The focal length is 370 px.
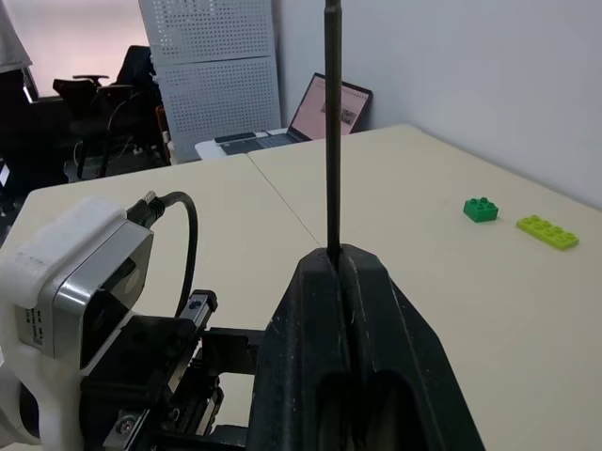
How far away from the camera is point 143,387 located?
0.421ft

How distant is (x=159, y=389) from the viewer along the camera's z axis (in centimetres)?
12.8

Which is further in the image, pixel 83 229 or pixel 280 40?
pixel 280 40

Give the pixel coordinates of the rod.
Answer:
(330, 123)

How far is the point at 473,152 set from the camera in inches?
27.96

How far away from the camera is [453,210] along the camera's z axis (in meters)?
0.532

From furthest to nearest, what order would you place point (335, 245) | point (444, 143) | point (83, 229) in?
point (444, 143) > point (83, 229) > point (335, 245)

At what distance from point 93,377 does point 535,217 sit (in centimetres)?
54.0

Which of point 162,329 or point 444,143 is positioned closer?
point 162,329

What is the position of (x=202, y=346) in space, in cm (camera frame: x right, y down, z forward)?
(-4.4, 5.6, 17.0)

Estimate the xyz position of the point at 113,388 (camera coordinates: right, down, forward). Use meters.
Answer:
(-0.065, 0.057, 0.129)

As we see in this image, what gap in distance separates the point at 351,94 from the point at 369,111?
2.86 inches

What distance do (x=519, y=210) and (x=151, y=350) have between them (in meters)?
0.537

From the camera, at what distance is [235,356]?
0.168 metres

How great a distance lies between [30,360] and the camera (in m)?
0.115

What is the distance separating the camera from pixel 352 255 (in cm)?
8.4

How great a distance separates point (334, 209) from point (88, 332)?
0.281 ft

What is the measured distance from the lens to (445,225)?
1.660 ft
